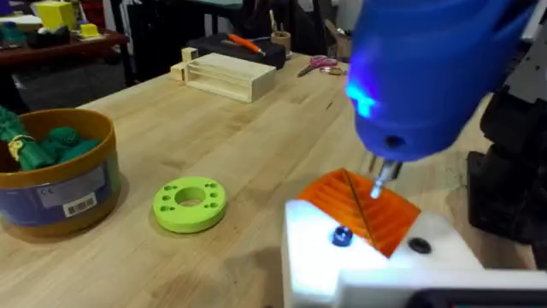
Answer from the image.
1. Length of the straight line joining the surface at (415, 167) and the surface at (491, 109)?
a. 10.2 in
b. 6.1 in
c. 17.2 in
b
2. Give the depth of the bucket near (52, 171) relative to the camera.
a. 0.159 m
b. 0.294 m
b
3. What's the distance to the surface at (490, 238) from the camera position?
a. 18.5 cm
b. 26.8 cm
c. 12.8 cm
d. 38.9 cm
d
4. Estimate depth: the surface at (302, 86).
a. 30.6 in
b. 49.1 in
a
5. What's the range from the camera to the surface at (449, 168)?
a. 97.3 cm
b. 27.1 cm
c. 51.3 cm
c
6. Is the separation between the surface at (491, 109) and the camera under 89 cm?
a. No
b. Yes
b
